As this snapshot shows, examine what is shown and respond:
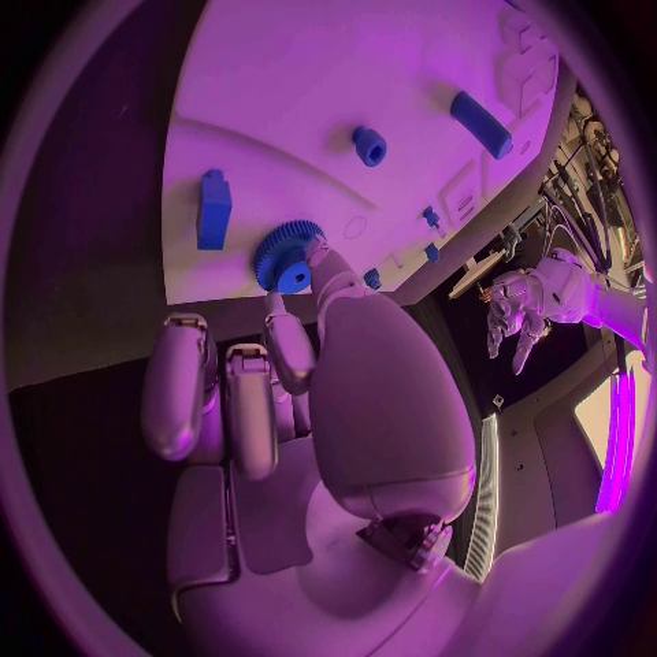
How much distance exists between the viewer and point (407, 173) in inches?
4.40

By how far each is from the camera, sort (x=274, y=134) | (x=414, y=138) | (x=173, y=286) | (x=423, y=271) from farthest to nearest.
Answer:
1. (x=423, y=271)
2. (x=173, y=286)
3. (x=414, y=138)
4. (x=274, y=134)

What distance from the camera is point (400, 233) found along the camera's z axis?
19.3 cm

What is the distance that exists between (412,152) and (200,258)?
15.2 centimetres

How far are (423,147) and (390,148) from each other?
3.4 centimetres

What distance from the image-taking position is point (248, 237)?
0.11 metres

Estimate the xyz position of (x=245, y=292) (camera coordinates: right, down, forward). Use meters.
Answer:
(-0.069, -0.026, 0.153)

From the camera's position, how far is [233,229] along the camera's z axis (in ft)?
0.32

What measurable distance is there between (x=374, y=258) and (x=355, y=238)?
2.36 inches

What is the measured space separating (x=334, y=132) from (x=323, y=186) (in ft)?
0.12

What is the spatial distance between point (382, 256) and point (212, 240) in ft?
0.66

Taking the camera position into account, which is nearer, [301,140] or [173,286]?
[301,140]

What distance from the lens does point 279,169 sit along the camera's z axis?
0.08 metres

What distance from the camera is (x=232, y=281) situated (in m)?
0.13

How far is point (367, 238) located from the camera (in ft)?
0.57

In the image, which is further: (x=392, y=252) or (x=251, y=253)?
(x=392, y=252)

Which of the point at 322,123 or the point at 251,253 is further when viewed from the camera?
the point at 251,253

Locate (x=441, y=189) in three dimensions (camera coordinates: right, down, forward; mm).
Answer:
(125, -118, 151)

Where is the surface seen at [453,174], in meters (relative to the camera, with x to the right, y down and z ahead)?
(0.134, -0.127, 0.135)

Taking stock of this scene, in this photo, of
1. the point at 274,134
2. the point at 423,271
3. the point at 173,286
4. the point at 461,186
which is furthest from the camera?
the point at 423,271

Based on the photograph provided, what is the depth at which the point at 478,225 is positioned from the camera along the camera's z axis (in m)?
0.29

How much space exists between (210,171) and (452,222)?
0.29 metres

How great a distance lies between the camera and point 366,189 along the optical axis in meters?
0.11
